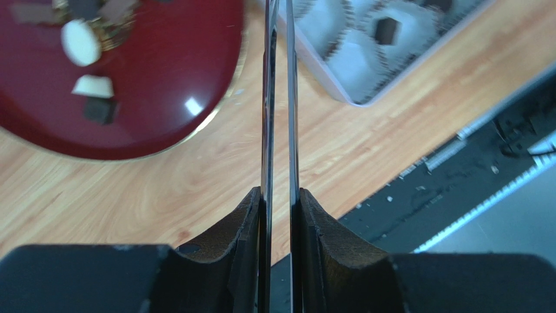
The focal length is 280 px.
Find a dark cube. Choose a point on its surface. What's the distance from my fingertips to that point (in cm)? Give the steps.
Where the fingertips would meet: pixel (280, 195), depth ≈ 14.9 cm
Dark cube: pixel (99, 112), depth ≈ 29.3 cm
Ahead = object depth - fingertip depth = 29.3 - 14.9 = 14.4 cm
Right of the fingertips ≈ -19.1 cm
Down from the fingertips ≈ -6.8 cm
Distance = sqrt(ahead^2 + right^2 + down^2) = sqrt(14.4^2 + (-19.1)^2 + (-6.8)^2) = 24.9 cm
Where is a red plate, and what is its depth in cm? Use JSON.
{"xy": [170, 68], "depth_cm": 30.3}
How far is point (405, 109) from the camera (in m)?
0.349
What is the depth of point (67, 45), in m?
0.271
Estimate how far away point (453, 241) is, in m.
0.413
